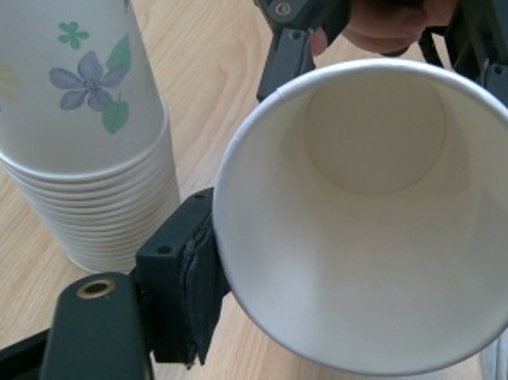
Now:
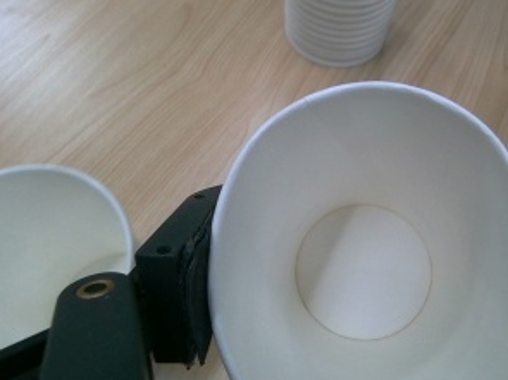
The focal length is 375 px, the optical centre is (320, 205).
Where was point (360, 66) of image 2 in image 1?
hidden
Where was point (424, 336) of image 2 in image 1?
out of view
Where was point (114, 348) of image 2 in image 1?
on the gripper
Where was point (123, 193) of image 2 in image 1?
out of view
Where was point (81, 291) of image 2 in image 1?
on the gripper
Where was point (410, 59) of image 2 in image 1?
hidden
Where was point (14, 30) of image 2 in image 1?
out of view
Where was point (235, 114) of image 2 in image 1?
out of view
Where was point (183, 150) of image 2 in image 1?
out of view
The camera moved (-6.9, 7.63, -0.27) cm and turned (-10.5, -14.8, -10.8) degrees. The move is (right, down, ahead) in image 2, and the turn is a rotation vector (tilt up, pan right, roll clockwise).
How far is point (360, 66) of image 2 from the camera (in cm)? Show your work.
Match in image 1: hidden, so can't triangulate
Estimated depth ≈ 25.7 cm
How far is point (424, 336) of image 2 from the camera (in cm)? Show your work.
Match in image 1: out of view, so can't triangulate
Estimated depth ≈ 10.3 cm
